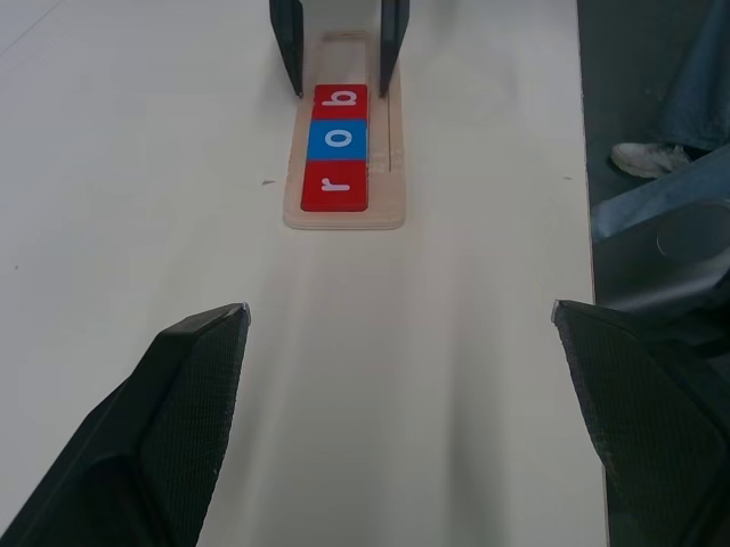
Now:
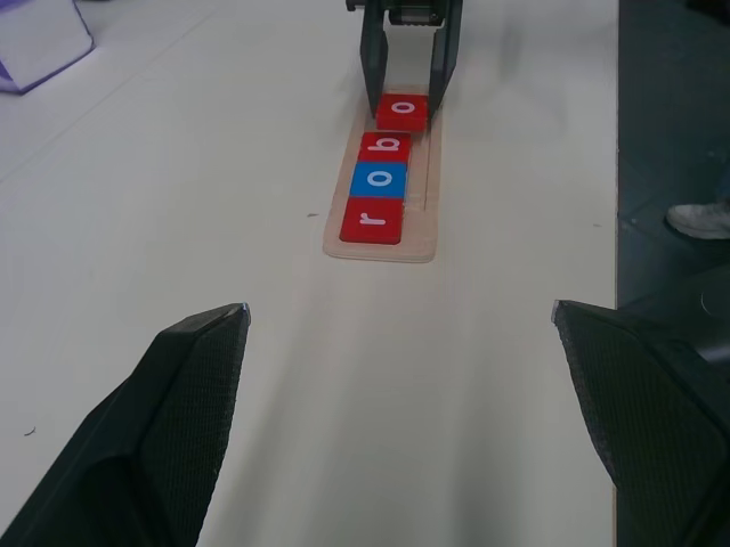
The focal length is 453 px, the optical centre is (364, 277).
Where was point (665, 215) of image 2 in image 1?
[609, 154]
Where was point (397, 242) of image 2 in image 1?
[364, 208]
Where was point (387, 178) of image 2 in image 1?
[346, 137]
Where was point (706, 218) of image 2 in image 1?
[647, 157]
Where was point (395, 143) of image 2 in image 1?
[351, 96]
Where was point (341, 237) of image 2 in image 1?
[303, 206]
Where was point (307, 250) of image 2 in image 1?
[266, 222]
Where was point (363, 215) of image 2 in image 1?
[324, 181]
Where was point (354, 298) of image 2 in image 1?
[323, 272]
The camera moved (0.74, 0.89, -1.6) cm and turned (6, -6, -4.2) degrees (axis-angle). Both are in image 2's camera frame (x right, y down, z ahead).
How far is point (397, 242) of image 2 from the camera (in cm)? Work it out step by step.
In image 1: (364, 208)
Lens distortion: small
Without the rotation = (364, 208) rotated by (-6, 6, 4.2) degrees = (415, 258)
Parallax in x = 415 - 397 = 18 px
Pixels from centre = 415 - 364 = 51 px
Depth = (focal length * move right - pixels from centre * move ahead) / parallax = (453 * 0.74 - 51 * (-1.6)) / 18 = (335.22 - (-81.6)) / 18 = 416.82 / 18 = 23.2 cm
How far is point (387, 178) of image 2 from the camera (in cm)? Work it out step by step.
In image 1: (346, 137)
Lens distortion: small
Without the rotation = (346, 137) rotated by (-6, 6, 4.2) degrees = (402, 188)
Parallax in x = 402 - 387 = 15 px
Pixels from centre = 402 - 364 = 38 px
Depth = (focal length * move right - pixels from centre * move ahead) / parallax = (453 * 0.74 - 38 * (-1.6)) / 15 = (335.22 - (-60.8)) / 15 = 396.02 / 15 = 26.4 cm
